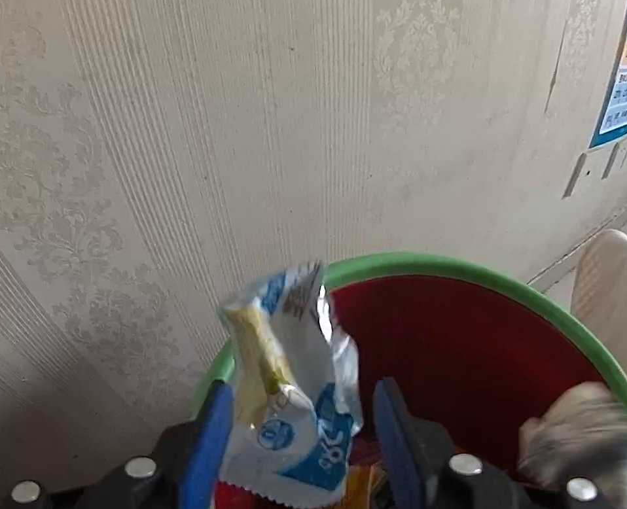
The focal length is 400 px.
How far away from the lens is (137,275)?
261 millimetres

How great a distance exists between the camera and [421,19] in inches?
9.52

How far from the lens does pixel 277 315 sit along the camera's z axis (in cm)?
14.4

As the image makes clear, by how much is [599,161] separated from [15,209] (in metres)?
0.811

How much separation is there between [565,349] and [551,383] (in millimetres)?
30

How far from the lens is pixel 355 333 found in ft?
0.858

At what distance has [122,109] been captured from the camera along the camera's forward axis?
0.188 m

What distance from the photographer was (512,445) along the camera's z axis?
0.259 meters

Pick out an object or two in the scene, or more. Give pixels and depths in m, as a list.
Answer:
- blue-and-white foil wrapper (293, 402): 0.126 m

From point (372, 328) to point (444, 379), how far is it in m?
0.081

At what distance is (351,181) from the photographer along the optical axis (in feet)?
1.024

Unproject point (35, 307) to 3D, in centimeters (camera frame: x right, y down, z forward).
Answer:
(-19.0, 3.2, 22.6)

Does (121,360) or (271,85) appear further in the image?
(121,360)

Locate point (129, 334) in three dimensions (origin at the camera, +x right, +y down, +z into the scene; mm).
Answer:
(-145, 61, 289)

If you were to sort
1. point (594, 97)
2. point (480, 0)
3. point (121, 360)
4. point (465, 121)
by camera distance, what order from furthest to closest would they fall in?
point (594, 97), point (465, 121), point (121, 360), point (480, 0)

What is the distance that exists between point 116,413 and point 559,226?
76.1 cm

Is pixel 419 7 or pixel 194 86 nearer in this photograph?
pixel 194 86

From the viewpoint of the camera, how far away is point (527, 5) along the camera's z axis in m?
0.275
